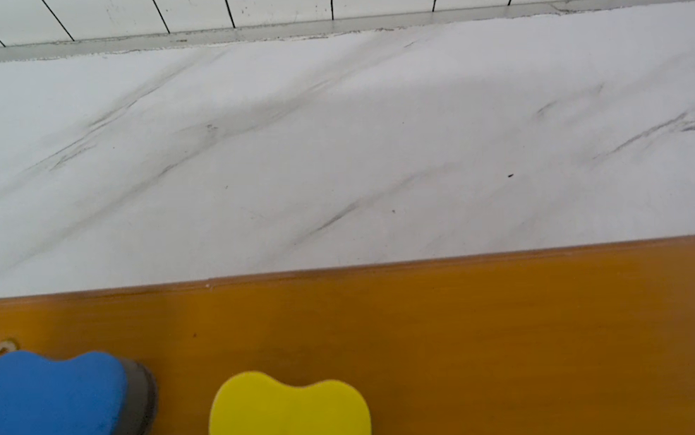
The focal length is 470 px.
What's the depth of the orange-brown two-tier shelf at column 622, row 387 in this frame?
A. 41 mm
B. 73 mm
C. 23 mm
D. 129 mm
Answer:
D. 129 mm
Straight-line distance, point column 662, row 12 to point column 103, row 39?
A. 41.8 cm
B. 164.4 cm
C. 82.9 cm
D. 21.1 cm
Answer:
A. 41.8 cm
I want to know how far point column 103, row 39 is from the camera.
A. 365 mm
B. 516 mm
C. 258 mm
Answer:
A. 365 mm
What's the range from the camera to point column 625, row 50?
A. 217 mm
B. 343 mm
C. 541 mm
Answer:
B. 343 mm
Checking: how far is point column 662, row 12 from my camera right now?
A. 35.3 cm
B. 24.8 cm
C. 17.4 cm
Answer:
A. 35.3 cm
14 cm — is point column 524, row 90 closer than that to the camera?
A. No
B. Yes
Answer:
A. No
